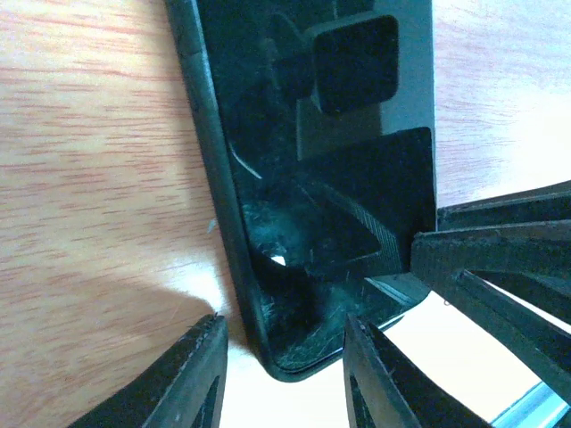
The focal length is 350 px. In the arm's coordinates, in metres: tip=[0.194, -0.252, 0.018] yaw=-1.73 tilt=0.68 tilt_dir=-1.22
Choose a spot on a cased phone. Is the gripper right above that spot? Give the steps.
Cased phone: at (303, 267)
Going straight down, the gripper lands at: (274, 327)
Offset right in the image: about 0.008 m
Offset up in the image: about 0.017 m
Image right, in the arm's axes = (cos(yaw), sin(yaw)) = (cos(-1.73), sin(-1.73)) = (-0.159, -0.987)
Image up, in the arm's axes = (-sin(yaw), cos(yaw)) = (0.987, -0.159)
Move = offset right * image right + offset up * image up = 0.008 * (-0.159, -0.987) + 0.017 * (0.987, -0.159) = (0.016, -0.011) m
New position = tip + move = (0.194, -0.252) + (0.016, -0.011) = (0.210, -0.263) m
Length of the move = sqrt(0.016^2 + (-0.011)^2) = 0.019 m
Lined up (within 0.02 m)? 0.019 < 0.02, so yes
